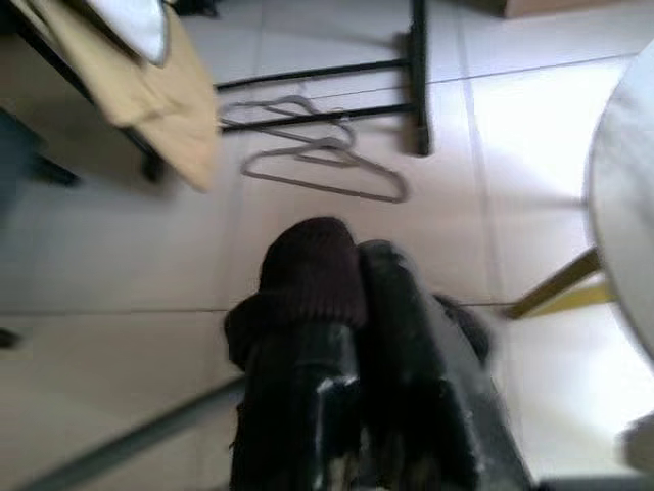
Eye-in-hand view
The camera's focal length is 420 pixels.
Query: Looking at this photo, is point [572, 315] or point [336, 172] farther from where the picture was taken?
Result: Point [336, 172] is farther.
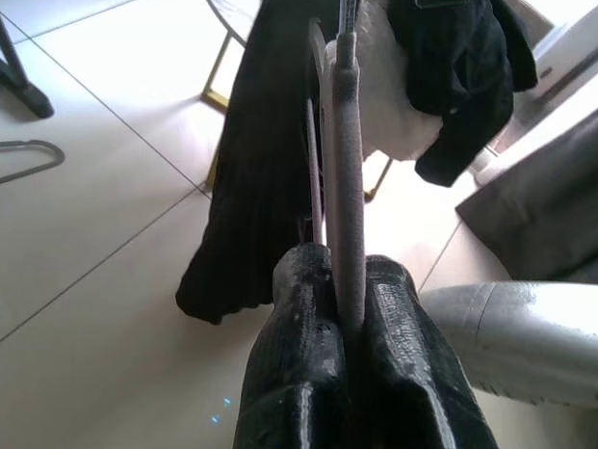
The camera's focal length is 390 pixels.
Query: Looking at this photo, is point [132, 252] or point [358, 269] farther from where the picture was taken?
Result: Point [132, 252] is farther.
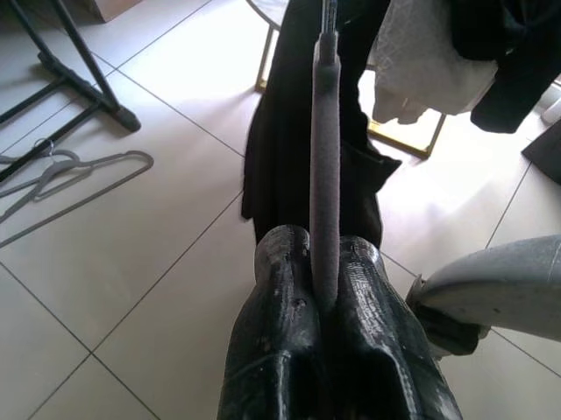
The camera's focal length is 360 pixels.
Query: Looking at this photo, is point [217, 26] or point [500, 101] farther from where the picture was taken?
Result: Point [217, 26] is farther.
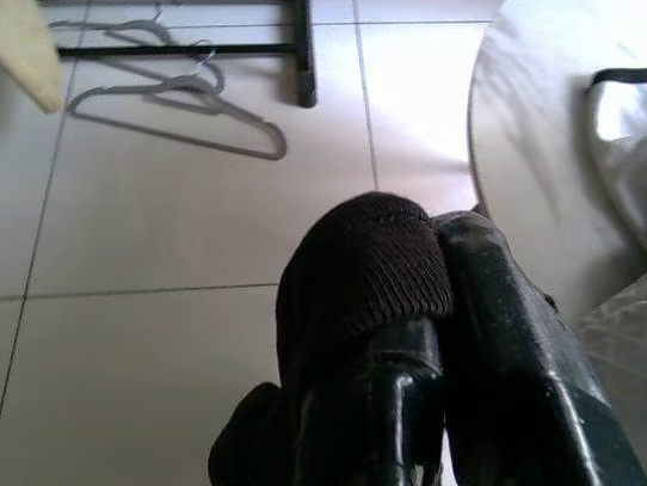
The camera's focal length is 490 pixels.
Query: Looking at this photo, is point [523, 209] or point [25, 299] farther from where the picture was taken?
Result: Point [25, 299] is farther.
